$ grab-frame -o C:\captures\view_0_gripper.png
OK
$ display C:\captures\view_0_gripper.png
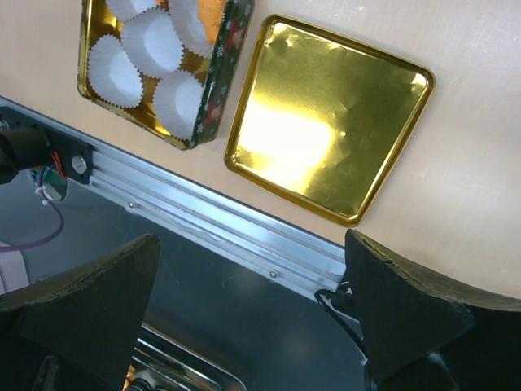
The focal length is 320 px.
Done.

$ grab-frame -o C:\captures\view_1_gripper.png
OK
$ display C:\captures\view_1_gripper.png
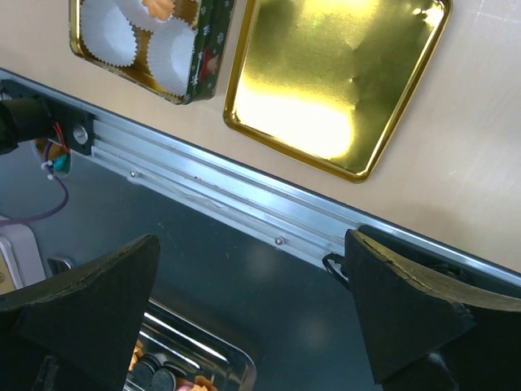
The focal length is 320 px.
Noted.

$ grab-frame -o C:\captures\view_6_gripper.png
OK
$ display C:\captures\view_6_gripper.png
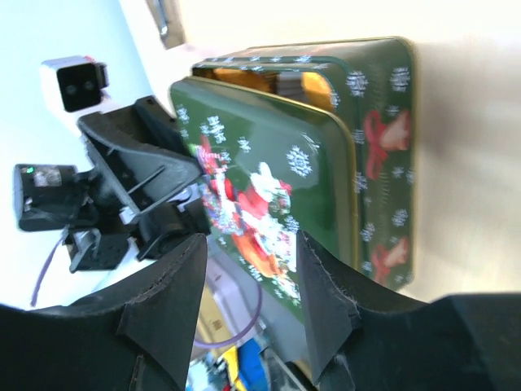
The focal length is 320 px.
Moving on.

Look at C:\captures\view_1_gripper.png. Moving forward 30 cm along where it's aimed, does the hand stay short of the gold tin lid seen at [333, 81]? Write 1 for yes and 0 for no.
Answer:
0
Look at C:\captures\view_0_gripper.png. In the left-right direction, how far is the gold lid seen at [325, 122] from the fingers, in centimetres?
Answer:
right: 7.3 cm
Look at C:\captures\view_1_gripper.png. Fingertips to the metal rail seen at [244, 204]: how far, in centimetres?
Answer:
26.3 cm
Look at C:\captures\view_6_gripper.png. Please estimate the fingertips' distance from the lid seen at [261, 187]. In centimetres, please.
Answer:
4.9 cm
